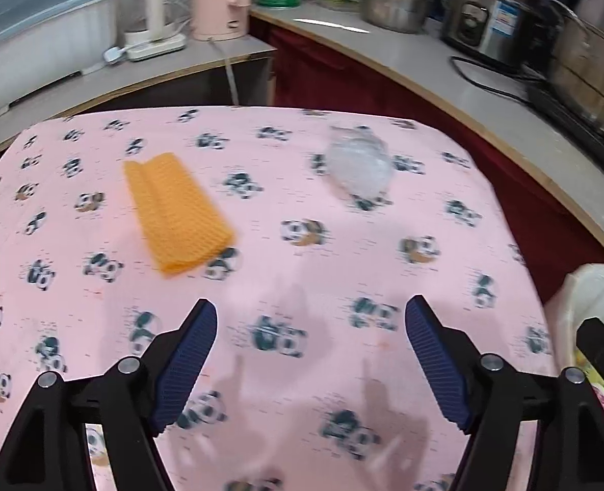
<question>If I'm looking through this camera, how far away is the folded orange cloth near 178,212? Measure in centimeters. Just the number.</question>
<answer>25</answer>
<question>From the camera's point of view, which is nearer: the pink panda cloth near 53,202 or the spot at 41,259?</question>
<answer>spot at 41,259</answer>
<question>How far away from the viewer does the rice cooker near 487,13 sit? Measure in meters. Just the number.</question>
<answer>0.45</answer>
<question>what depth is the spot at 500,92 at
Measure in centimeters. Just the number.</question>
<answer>44</answer>
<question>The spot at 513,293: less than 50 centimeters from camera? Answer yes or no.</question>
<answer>Yes.</answer>
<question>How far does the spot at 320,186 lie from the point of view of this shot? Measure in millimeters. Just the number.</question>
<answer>296</answer>
